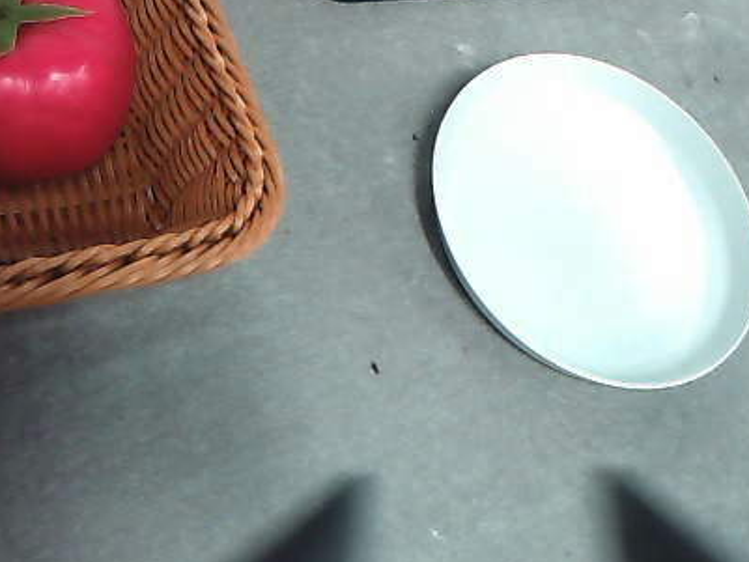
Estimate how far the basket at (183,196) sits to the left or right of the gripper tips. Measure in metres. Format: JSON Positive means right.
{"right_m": -0.117}
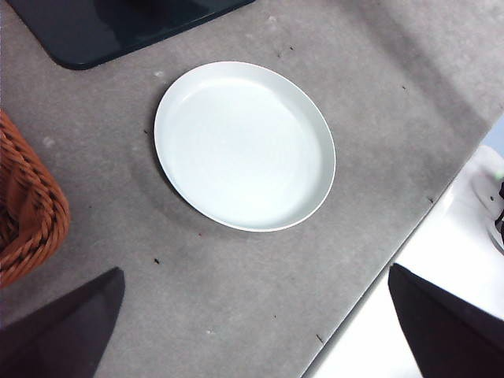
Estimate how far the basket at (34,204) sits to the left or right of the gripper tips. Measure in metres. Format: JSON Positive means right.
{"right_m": -0.146}
